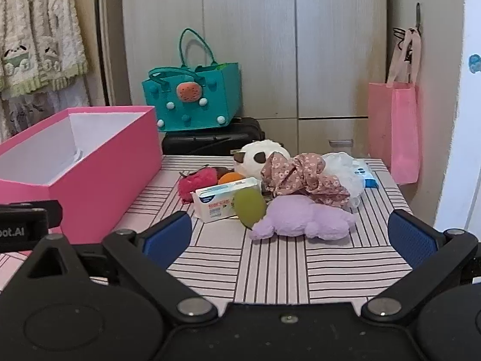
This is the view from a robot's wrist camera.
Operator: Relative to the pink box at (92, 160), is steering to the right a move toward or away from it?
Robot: Away from.
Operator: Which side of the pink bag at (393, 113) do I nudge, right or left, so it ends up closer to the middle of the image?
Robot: Right.
